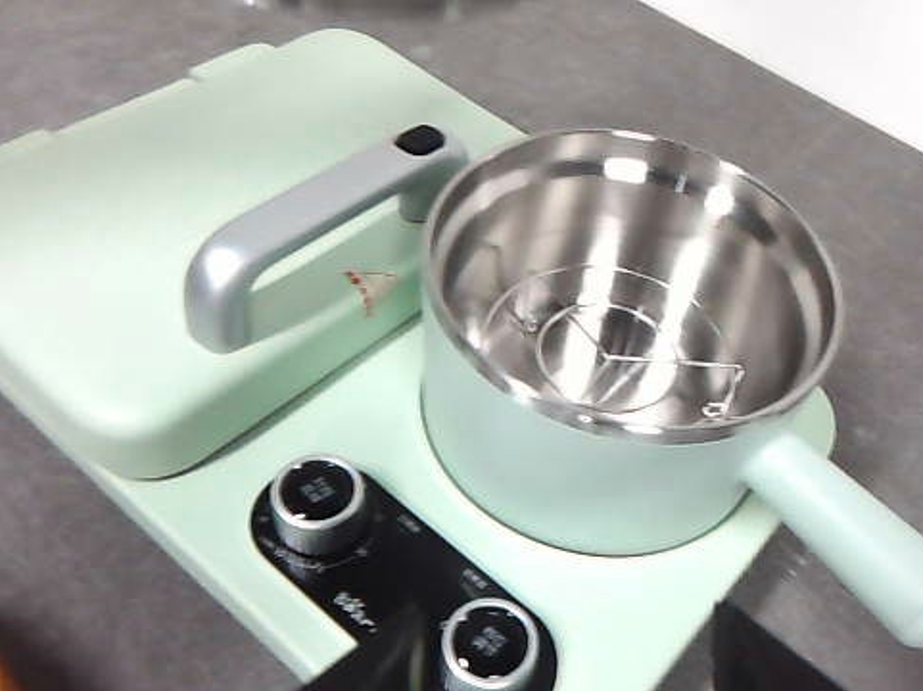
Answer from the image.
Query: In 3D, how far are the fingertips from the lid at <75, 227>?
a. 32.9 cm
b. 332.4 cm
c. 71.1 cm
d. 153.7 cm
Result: a
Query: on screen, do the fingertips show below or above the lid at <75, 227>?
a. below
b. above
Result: a
